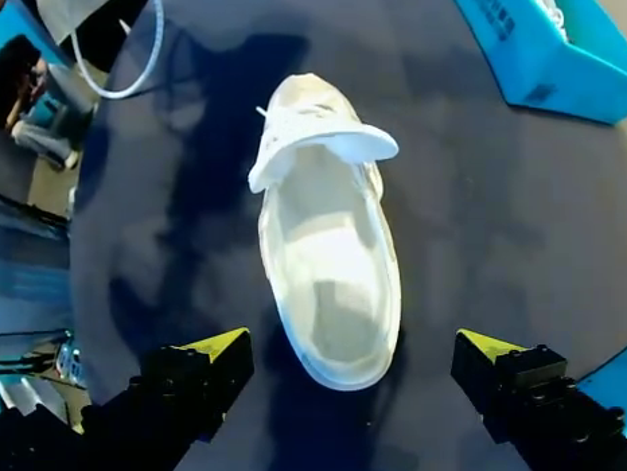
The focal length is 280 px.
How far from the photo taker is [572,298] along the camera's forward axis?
0.242 meters

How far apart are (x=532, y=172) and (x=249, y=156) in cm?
34.6

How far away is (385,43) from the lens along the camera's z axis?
1.050 ft

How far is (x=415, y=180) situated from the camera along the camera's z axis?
0.929ft

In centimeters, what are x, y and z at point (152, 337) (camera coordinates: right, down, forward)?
(-19.1, 11.6, 27.7)

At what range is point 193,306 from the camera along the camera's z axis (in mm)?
279

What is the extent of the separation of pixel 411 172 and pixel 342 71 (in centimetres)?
15.9

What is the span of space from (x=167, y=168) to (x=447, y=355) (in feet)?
1.250

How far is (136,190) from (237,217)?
15.3 cm

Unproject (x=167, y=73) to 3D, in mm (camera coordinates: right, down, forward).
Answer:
(-233, -241, 340)

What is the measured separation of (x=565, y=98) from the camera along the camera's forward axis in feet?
0.802

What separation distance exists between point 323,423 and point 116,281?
0.292 meters

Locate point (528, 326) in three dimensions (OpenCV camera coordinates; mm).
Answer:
(242, 108, 245)

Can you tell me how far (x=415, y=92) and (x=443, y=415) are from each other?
38.2 centimetres

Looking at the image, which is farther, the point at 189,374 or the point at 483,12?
the point at 483,12

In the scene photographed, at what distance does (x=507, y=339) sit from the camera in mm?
245

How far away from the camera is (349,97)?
1.005ft

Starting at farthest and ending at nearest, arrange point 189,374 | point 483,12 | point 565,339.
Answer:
point 483,12, point 565,339, point 189,374

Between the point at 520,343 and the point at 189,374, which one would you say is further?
the point at 520,343

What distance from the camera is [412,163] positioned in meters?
0.287

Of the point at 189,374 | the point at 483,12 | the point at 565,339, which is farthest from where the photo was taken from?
the point at 483,12

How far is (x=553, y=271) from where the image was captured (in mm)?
251
